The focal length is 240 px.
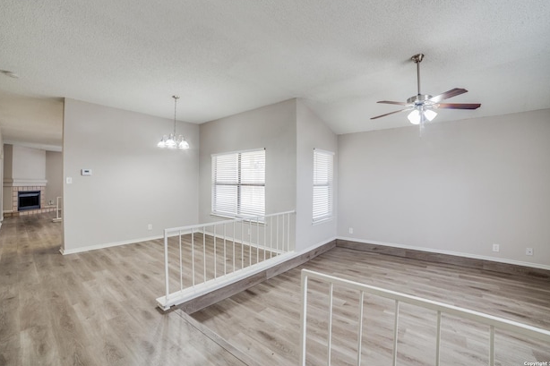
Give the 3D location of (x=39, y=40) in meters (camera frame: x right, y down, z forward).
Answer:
(-2.38, -1.44, 2.39)

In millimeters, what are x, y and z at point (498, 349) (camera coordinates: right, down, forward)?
(1921, 1431, 2039)

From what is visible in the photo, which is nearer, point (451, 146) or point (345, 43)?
point (345, 43)

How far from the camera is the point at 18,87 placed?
3513 mm

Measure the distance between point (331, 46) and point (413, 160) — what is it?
2.95 meters

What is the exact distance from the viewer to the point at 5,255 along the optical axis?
3973 mm

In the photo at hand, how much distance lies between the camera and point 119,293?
273 centimetres

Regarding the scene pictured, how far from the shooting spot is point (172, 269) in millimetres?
3415

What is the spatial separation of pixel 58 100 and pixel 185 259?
3592mm

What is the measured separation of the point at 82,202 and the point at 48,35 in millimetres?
2910

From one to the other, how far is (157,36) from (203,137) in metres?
3.52

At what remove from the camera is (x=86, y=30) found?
2.24 meters

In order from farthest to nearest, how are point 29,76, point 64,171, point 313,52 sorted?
point 64,171 > point 29,76 > point 313,52

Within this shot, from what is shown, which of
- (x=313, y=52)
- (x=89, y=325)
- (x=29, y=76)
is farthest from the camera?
(x=29, y=76)

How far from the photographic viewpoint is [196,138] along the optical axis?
5884 mm

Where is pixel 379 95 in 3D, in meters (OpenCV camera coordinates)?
(1.65, -1.38, 3.71)

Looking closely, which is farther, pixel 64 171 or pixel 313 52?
pixel 64 171

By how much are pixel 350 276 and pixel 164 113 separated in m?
4.68

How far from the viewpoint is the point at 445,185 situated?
4.14 m

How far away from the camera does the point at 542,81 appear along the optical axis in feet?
9.79

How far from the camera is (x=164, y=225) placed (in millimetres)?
5302

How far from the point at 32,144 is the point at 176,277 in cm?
958

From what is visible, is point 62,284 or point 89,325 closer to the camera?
point 89,325
